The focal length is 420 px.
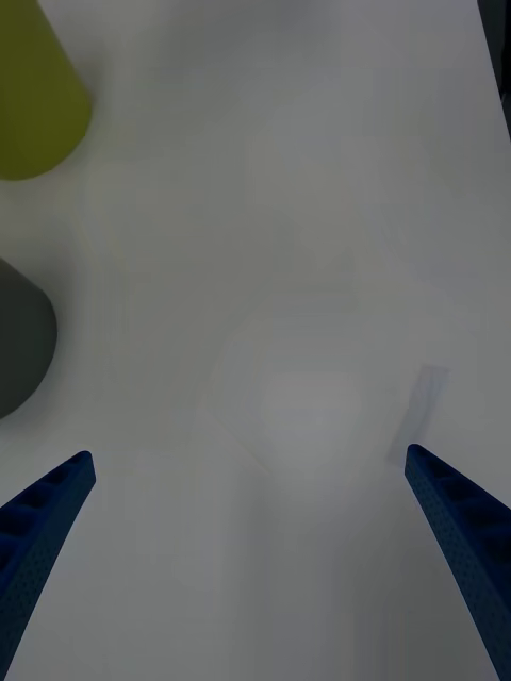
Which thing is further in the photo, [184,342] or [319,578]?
[184,342]

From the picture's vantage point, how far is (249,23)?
1.628 feet

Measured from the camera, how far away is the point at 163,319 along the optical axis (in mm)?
400

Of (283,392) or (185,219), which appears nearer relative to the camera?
(283,392)

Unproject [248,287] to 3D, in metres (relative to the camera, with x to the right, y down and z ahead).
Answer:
(-0.005, -0.051, 0.391)

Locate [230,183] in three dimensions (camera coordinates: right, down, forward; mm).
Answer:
(-24, -165, 433)

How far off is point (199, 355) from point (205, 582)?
183 mm

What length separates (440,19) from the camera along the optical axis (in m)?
0.445

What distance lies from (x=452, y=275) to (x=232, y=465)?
0.809ft

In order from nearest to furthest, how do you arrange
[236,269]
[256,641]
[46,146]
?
[256,641] → [236,269] → [46,146]

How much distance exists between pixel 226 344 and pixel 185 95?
1.034 feet

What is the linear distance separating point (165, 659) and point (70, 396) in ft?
0.761

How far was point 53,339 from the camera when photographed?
0.415 metres

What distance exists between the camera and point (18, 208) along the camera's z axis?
48.3 cm

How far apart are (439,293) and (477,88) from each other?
0.224 metres

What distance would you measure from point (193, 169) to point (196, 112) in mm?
80

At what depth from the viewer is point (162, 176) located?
0.455m

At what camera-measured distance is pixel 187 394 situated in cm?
37.1

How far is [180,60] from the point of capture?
1.651 ft

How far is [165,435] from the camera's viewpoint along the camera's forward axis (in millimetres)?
363

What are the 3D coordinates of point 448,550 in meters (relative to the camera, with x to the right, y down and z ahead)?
(0.052, 0.056, 0.111)

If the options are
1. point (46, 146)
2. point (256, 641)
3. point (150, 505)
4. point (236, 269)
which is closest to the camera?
point (256, 641)

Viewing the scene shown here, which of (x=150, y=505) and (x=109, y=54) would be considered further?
(x=109, y=54)
